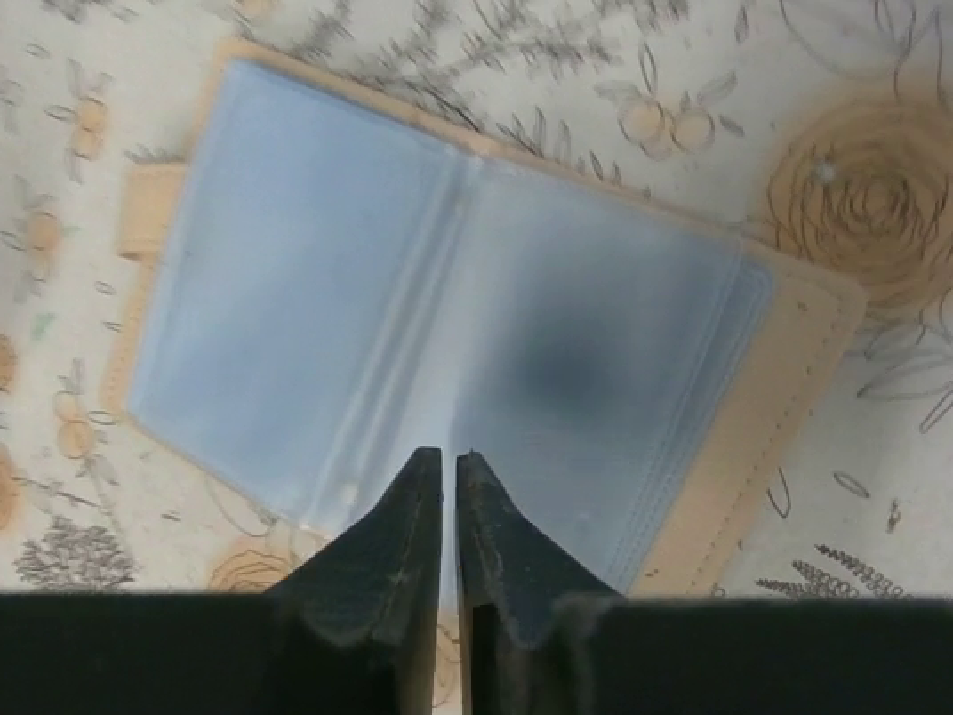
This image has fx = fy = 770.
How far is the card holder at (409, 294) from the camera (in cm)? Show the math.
Real size ≈ 16.5 cm
Opposite edges: (122, 223), (767, 478)
Size in the image = sqrt((767 - 122)^2 + (478 - 223)^2) = 694 px
Distance = focal length * real size / size in the image = 770 * 16.5 / 694 = 18.3 cm
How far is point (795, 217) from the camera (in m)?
0.150
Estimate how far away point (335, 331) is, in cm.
17.7
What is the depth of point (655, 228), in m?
0.151
